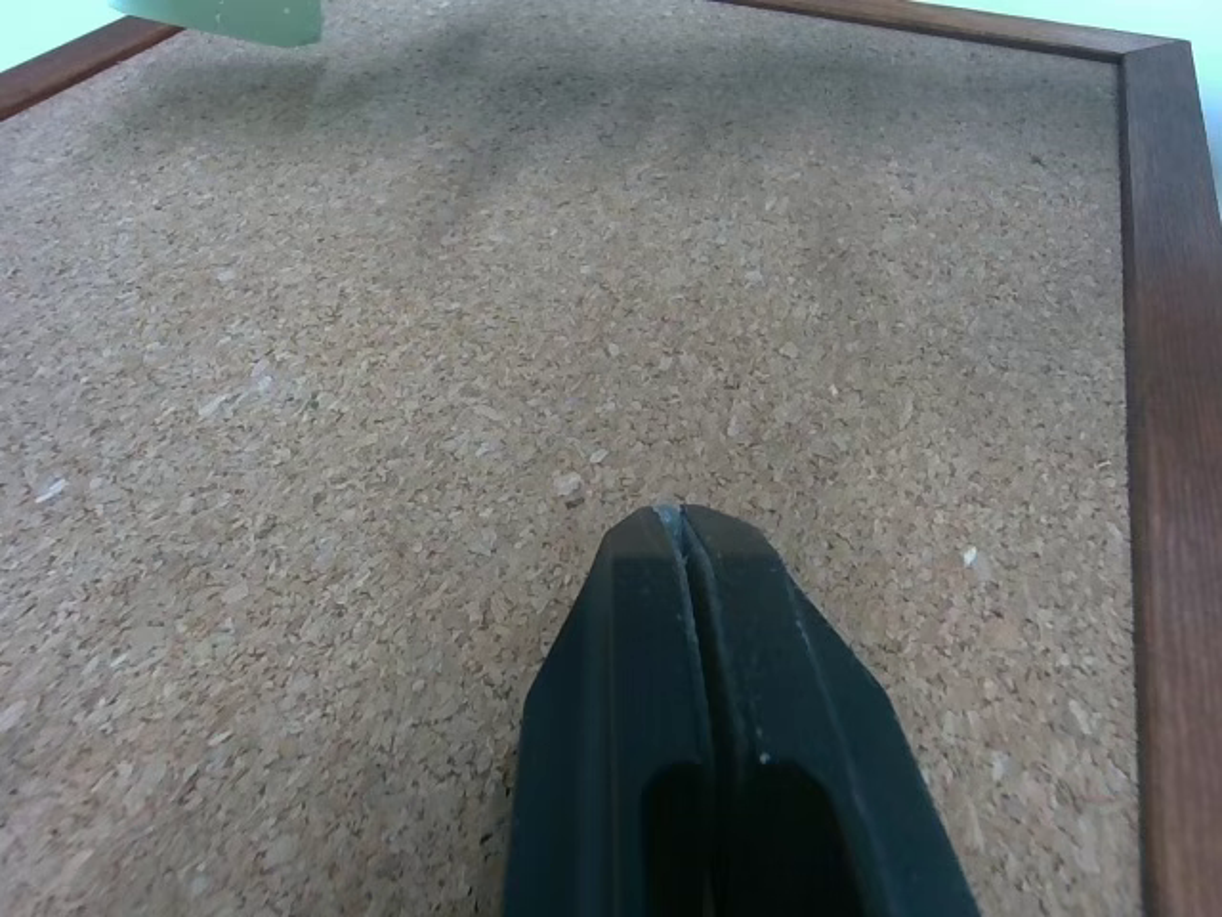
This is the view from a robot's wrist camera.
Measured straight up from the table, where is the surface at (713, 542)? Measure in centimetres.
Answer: 1.6
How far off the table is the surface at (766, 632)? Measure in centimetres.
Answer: 2.3
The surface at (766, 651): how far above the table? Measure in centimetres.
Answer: 2.4
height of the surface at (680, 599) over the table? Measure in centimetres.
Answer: 2.0
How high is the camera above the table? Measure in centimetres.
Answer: 8.9
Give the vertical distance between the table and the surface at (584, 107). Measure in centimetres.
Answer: 0.0
